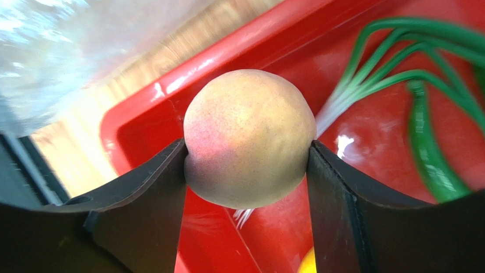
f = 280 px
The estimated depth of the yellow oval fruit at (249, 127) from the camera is 12 centimetres.
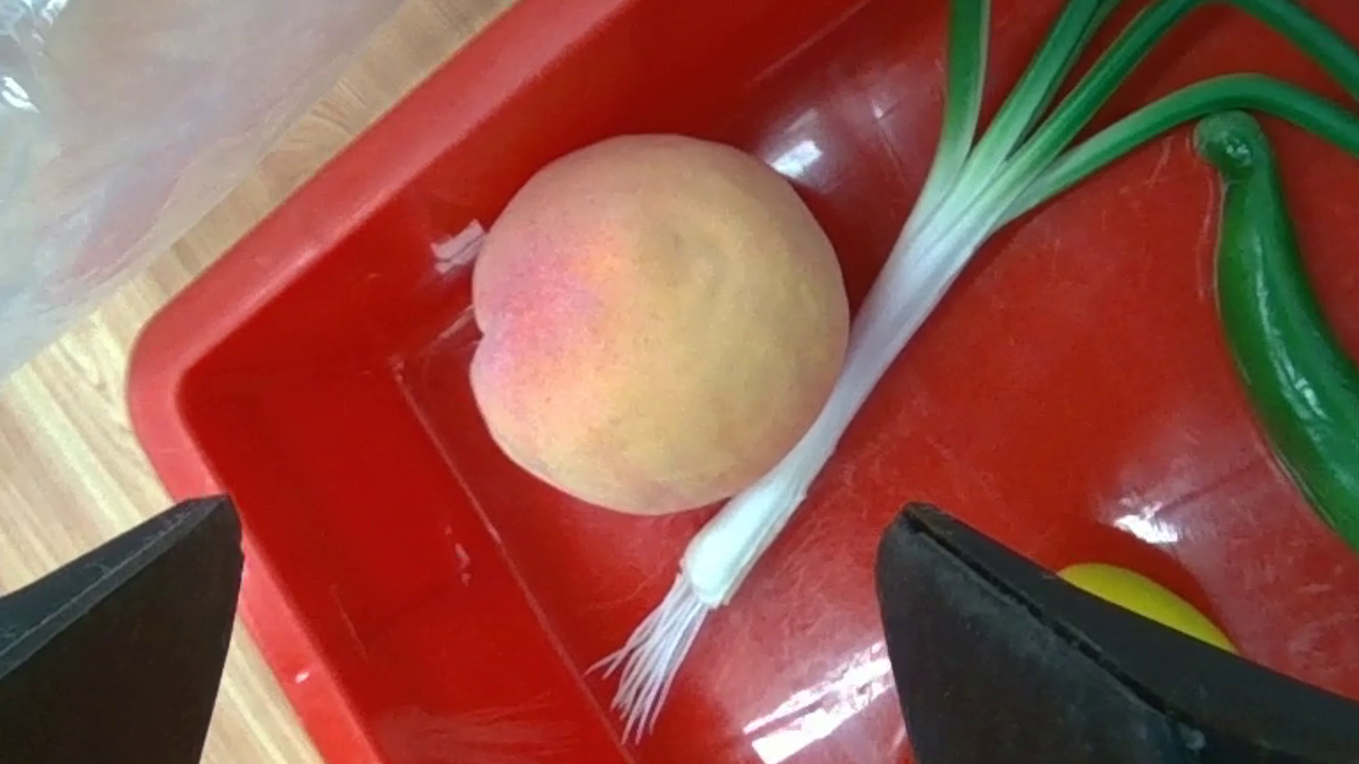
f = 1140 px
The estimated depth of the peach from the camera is 19 centimetres.
